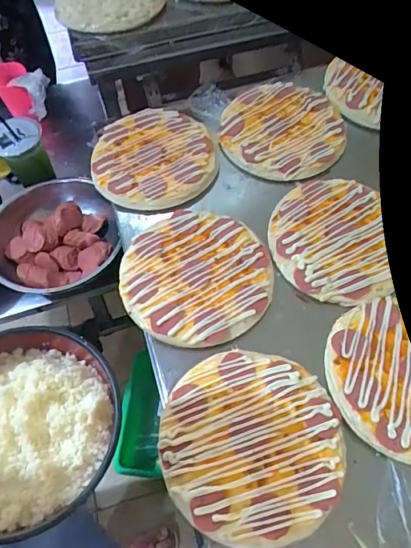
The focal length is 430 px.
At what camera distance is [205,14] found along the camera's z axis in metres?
0.775

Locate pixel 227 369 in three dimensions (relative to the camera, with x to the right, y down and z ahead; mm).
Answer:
(26, 112, 503)

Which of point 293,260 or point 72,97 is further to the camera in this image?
point 72,97

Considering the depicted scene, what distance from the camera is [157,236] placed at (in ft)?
1.966

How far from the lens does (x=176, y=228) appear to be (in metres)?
0.607

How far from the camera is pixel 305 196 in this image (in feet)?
2.059

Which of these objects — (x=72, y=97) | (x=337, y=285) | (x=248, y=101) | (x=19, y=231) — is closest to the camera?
(x=337, y=285)

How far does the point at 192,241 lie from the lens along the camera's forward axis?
0.601m

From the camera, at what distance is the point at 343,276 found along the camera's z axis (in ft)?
1.843

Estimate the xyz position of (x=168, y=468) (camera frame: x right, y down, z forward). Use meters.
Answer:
(-0.040, 0.207, 0.455)

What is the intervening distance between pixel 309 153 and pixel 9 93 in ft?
2.225

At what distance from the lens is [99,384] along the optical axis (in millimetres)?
334

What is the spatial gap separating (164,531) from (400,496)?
747 millimetres

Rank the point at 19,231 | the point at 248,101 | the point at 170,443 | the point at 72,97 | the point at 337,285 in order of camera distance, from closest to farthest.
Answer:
1. the point at 170,443
2. the point at 337,285
3. the point at 248,101
4. the point at 19,231
5. the point at 72,97

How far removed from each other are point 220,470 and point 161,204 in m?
0.373

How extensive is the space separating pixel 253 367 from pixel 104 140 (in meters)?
0.438

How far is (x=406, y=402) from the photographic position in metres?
0.476

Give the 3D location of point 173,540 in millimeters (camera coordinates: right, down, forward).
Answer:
(-76, 642, 1029)

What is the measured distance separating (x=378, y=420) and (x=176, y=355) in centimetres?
24.4

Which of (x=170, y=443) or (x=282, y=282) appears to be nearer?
(x=170, y=443)

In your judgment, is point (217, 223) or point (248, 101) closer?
point (217, 223)

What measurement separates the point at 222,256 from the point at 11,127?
0.475m

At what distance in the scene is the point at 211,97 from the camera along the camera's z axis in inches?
29.64
